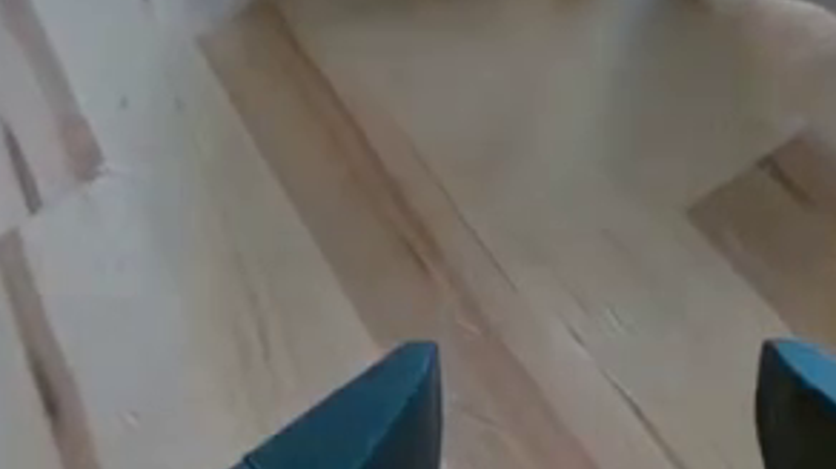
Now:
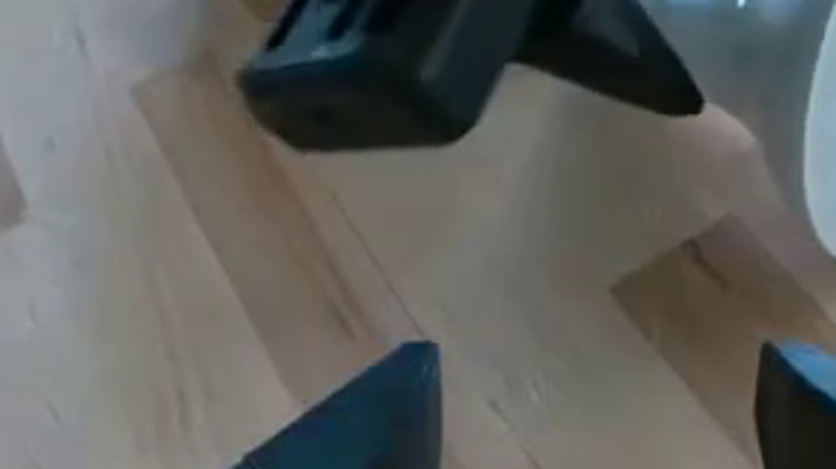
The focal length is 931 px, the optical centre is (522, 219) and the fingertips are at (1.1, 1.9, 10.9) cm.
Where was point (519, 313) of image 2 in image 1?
[593, 238]
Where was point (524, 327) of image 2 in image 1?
[599, 252]
